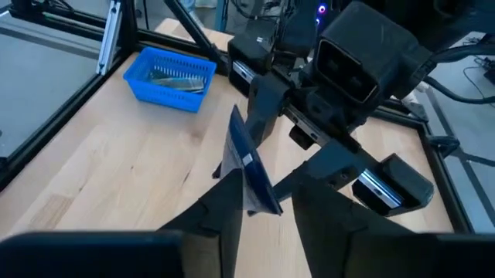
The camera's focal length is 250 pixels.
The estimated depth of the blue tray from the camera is 18 inches.
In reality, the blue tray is 6 inches wide.
